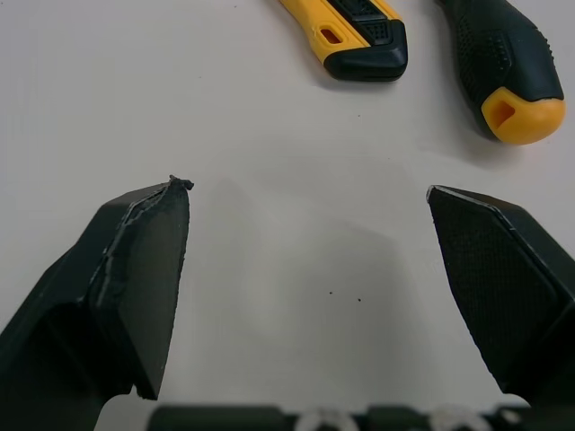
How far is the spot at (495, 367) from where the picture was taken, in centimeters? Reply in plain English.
The spot at (495, 367) lies at roughly 6.9 centimeters from the camera.
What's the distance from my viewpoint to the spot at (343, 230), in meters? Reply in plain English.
Seen from the camera, the spot at (343, 230) lies at a depth of 0.116 meters.
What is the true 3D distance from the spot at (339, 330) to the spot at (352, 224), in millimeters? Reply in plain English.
The distance separating the spot at (339, 330) and the spot at (352, 224) is roughly 35 millimeters.
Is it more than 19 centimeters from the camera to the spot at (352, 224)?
no
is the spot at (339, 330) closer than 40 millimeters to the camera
no
